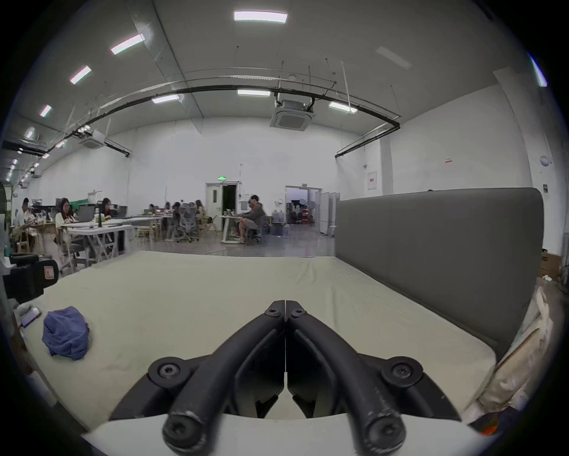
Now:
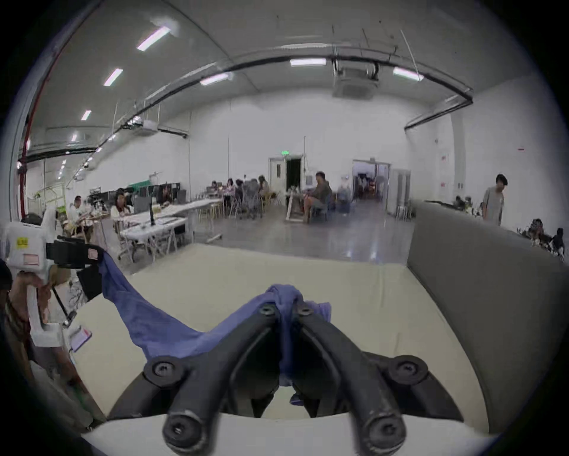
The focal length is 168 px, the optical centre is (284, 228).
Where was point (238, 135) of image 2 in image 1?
[178, 159]
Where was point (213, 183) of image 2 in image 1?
[151, 206]
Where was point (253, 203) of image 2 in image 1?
[190, 226]
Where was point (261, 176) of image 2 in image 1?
[198, 201]
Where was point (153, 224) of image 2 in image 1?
[100, 226]
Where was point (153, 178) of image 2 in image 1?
[92, 197]
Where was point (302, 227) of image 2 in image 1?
[238, 248]
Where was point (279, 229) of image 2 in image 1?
[216, 250]
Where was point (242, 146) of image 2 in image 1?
[181, 170]
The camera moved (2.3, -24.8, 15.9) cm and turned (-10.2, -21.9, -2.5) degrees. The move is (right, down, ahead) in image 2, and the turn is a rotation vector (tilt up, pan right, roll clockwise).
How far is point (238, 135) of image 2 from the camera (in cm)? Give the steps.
In image 1: (178, 159)
Lens distortion: too large to triangulate
Depth by eye ≈ 666.1 cm
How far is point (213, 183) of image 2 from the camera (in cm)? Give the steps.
In image 1: (151, 206)
Lens distortion: too large to triangulate
Depth by eye ≈ 640.1 cm
